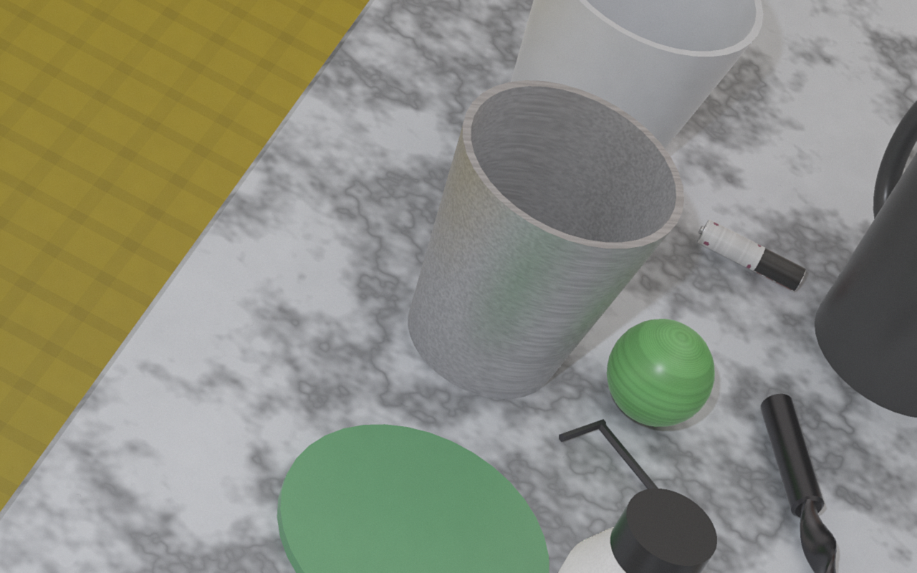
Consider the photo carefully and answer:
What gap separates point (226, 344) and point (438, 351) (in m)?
0.078

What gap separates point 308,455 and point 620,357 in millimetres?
129

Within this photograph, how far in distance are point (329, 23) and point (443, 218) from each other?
155.7cm

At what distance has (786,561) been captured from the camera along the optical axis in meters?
1.003

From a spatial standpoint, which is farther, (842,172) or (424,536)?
(842,172)

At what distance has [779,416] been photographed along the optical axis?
1.039 m

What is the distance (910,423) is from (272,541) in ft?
0.947

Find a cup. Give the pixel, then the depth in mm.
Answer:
(519, 268), 953 mm

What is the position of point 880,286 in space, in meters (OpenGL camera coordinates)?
(0.162, 0.000, -1.060)

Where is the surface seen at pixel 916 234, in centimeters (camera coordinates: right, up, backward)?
(17.2, 2.0, -104.0)

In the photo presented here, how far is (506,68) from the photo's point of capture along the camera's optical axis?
1150 mm

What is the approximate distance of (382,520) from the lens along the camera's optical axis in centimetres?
94.1

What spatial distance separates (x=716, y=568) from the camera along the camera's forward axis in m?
0.988

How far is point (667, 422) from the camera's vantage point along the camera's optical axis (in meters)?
1.011

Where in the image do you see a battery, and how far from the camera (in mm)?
[751, 255], 1106 mm

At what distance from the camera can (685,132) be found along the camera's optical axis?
1.163m

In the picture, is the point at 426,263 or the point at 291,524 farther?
the point at 426,263

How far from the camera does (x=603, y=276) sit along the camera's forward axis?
95.6 cm

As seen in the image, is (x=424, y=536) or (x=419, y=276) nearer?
(x=424, y=536)
